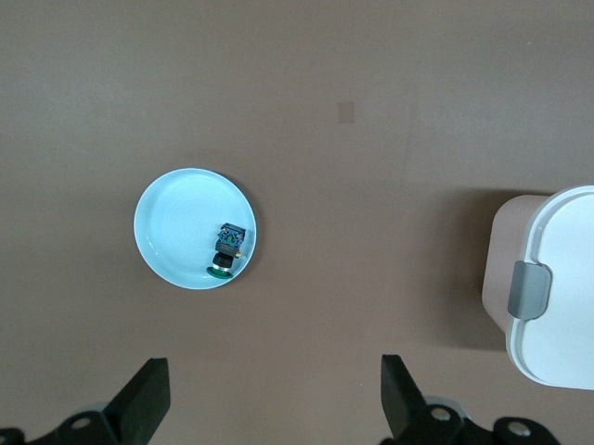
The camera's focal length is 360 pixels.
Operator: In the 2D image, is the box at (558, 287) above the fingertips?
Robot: Yes.
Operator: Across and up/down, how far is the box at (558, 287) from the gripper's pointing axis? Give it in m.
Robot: Aligning the claw with the box at (558, 287) in the gripper frame takes 0.294 meters to the right and 0.025 meters down.
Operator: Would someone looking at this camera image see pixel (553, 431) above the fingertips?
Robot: No.
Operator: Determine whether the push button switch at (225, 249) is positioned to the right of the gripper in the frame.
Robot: No
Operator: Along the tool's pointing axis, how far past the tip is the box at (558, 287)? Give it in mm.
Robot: Estimated 226 millimeters.
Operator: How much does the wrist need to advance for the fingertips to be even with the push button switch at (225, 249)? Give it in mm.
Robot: Roughly 359 millimeters ahead of the tips.
